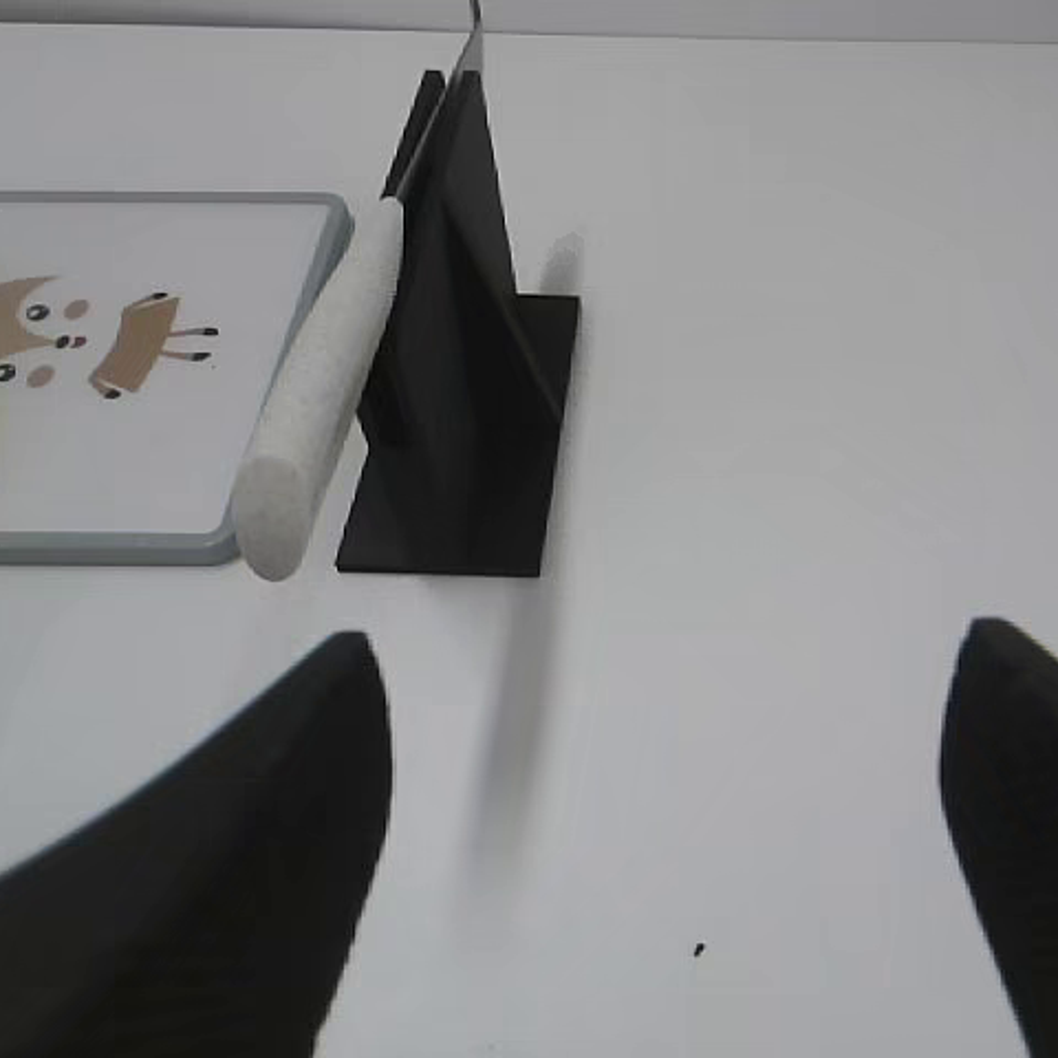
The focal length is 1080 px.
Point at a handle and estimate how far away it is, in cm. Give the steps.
Position in the image: (294, 450)
Endpoints: (280, 370), (358, 399)
Span in the image = √((358 - 280)² + (399 - 370)²) = 83 px
True span ≈ 2.0 cm
Distance = focal length × true span / span in the image = 1080 × 2.0 / 83 = 26.0 cm
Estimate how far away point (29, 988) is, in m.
0.061
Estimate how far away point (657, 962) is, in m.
0.326
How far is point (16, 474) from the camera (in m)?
0.435
